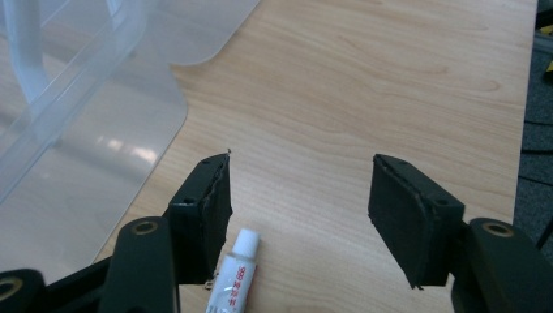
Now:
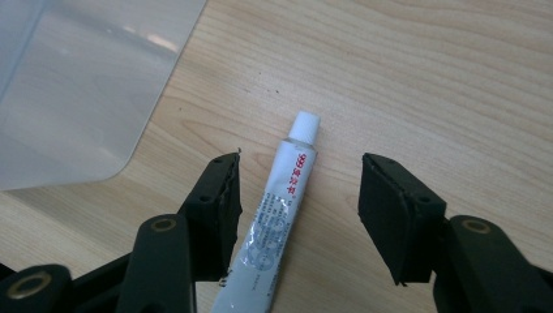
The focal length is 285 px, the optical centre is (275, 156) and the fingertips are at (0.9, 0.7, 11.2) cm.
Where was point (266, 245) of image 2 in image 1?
out of view
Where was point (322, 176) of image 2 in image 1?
[264, 287]
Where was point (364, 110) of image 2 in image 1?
[299, 225]
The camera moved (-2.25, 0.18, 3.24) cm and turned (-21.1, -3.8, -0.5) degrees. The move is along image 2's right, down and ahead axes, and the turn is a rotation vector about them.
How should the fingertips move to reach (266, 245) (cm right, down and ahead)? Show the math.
Match in image 1: out of view, so can't triangulate
Estimated depth ~ 15.4 cm
Right of the camera = (x - centre x) * depth / focal length = (266 - 275) * 15.4 / 285 = -0.5 cm
Down from the camera = (y - centre y) * depth / focal length = (245 - 156) * 15.4 / 285 = 4.8 cm
Offset = (right, down, depth) - fingertips = (-0.5, 4.8, 15.4) - (0.9, 0.7, 11.2) = (-1.4, 4.1, 4.2) cm
Would the fingertips close on that exact spot? no
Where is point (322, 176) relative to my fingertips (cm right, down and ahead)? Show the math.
Match in image 1: (264, 287)
Lens distortion: small
Corrected for the turn = (264, 287) rotated by (21.1, 3.8, 0.5) degrees = (283, 174)
Disparity in x = 283 - 322 = -39 px
Pixels from centre = 283 - 275 = 8 px
Depth = (focal length * move right - pixels from centre * move ahead) / disparity = (285 * (-2.25) - 8 * 3.24) / (-39) = (-641.25 - 25.92) / (-39) = -667.17 / (-39) = 17.1 cm
Right of the camera = (x - centre x) * depth / focal length = (322 - 275) * 17.1 / 285 = 2.8 cm
Down from the camera = (y - centre y) * depth / focal length = (176 - 156) * 17.1 / 285 = 1.2 cm
Offset = (right, down, depth) - fingertips = (2.8, 1.2, 17.1) - (0.9, 0.7, 11.2) = (1.9, 0.5, 5.9) cm
Would the fingertips close on that exact spot? no
